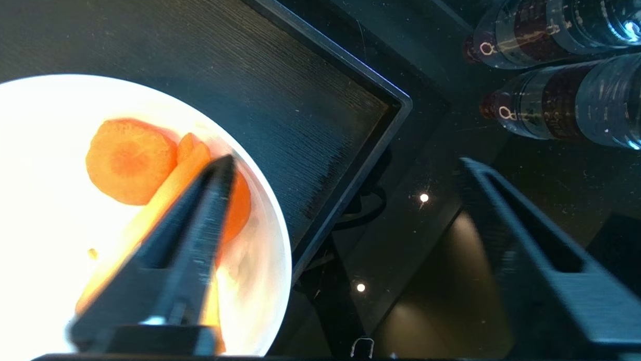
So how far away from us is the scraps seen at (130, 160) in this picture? 130mm from the camera.
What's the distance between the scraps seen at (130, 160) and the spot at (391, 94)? roughly 111mm
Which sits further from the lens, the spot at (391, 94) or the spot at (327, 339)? Looks like the spot at (327, 339).
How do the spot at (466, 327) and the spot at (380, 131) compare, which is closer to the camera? The spot at (380, 131) is closer.
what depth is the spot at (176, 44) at It's 137mm away.
